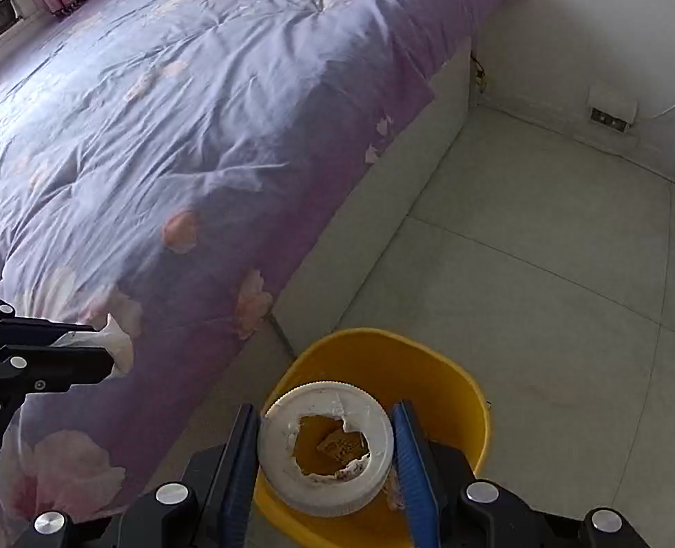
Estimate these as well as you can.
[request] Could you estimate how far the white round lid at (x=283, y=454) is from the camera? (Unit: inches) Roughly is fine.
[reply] 4in
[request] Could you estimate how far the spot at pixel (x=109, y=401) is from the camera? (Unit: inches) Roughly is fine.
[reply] 13in
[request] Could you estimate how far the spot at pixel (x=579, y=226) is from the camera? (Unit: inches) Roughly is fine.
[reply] 36in
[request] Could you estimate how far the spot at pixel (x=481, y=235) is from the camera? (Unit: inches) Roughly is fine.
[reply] 37in
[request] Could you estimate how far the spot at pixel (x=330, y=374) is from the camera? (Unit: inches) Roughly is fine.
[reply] 18in
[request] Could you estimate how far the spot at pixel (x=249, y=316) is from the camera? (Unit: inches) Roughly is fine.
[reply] 18in
